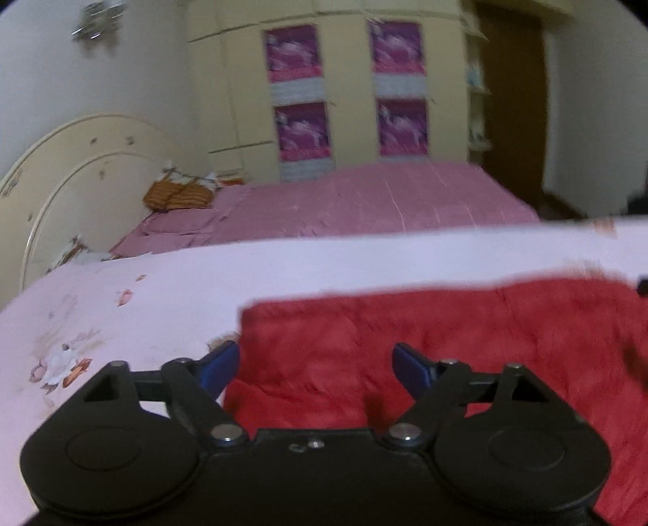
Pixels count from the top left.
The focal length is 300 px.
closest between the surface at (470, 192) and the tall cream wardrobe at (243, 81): the surface at (470, 192)
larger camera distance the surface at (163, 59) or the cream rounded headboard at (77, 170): the surface at (163, 59)
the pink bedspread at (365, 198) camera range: 4 ft
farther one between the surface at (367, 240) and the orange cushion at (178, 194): the orange cushion at (178, 194)
